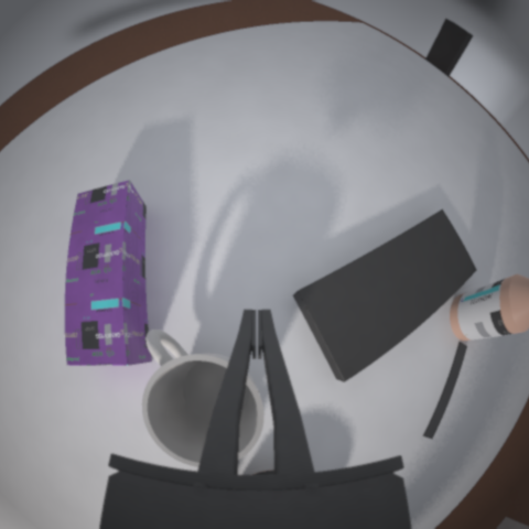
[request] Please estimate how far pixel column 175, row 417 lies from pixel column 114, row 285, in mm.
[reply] approximately 114 mm
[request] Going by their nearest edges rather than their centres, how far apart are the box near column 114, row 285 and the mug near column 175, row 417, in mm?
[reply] approximately 20 mm
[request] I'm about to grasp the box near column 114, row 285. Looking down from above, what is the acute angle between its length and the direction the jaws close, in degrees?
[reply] approximately 81°
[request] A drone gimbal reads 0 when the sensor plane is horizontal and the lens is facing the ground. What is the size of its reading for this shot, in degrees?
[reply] approximately 19°
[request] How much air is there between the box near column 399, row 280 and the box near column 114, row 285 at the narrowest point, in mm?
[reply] approximately 140 mm
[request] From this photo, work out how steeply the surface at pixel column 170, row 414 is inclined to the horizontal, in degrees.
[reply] approximately 87°
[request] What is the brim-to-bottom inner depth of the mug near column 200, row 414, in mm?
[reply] approximately 77 mm
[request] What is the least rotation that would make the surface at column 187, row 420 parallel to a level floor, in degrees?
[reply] approximately 85°
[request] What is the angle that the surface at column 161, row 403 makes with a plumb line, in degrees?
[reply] approximately 2°
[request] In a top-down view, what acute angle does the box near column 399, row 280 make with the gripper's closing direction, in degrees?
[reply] approximately 27°
